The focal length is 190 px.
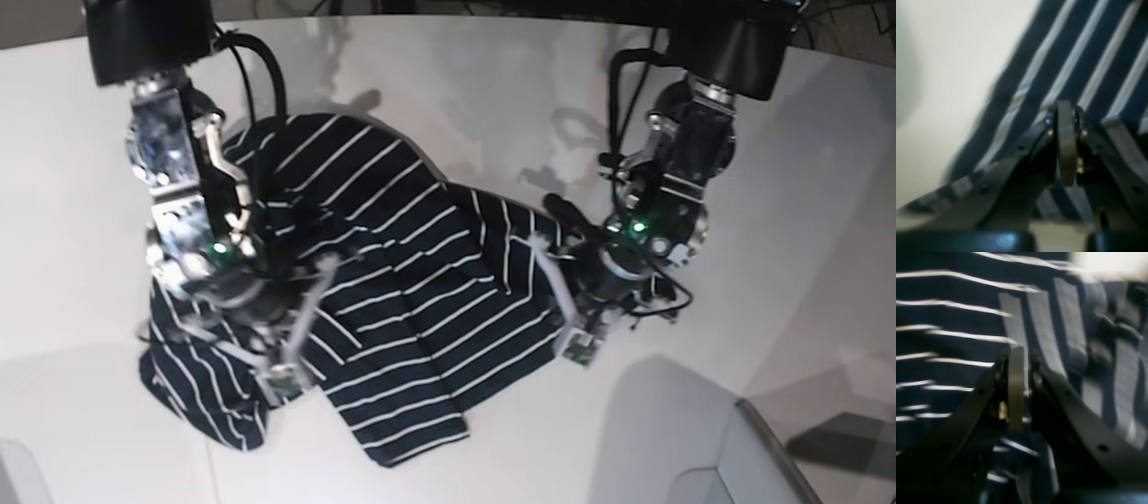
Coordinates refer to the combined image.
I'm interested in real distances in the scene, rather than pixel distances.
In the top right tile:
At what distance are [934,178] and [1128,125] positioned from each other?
0.566 ft

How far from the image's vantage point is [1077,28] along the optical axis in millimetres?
150

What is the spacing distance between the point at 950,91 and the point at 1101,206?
0.531ft

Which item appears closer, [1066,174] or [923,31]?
[1066,174]

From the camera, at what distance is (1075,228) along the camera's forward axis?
139 mm

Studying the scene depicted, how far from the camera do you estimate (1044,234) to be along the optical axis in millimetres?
147

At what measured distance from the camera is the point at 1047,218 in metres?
0.147

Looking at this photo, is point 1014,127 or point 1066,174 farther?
point 1014,127

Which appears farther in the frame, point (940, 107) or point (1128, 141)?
point (940, 107)

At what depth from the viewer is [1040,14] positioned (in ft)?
0.529

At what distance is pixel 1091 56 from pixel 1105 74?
19 mm

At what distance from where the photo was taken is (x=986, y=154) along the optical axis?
171 millimetres

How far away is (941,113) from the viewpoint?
0.190 meters

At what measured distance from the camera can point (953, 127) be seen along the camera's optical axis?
7.26 inches

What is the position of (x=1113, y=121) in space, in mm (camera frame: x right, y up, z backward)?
(70, 3, -135)

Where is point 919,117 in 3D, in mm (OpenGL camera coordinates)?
(-92, 8, -200)

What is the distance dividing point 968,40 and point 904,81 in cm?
7.5
